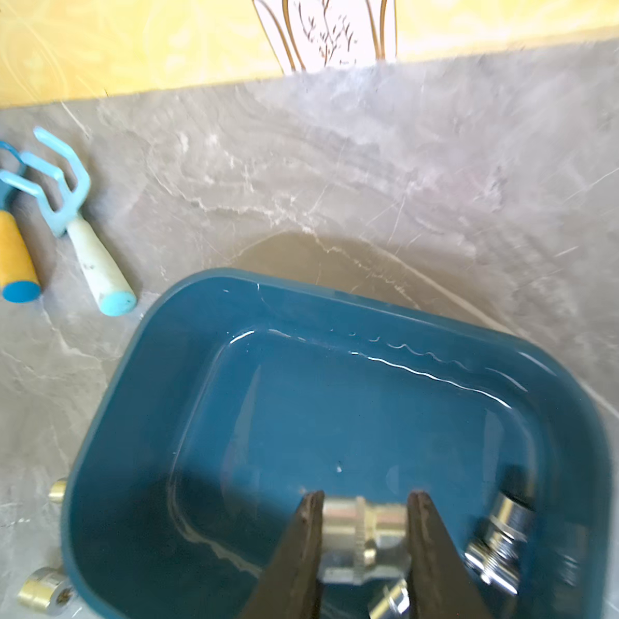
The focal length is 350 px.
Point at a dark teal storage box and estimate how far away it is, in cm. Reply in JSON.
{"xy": [110, 430], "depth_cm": 19.3}
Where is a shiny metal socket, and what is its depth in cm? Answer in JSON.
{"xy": [361, 526], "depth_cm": 8.3}
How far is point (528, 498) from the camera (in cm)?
19.3
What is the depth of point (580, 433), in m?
0.153
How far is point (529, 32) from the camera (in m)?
0.306
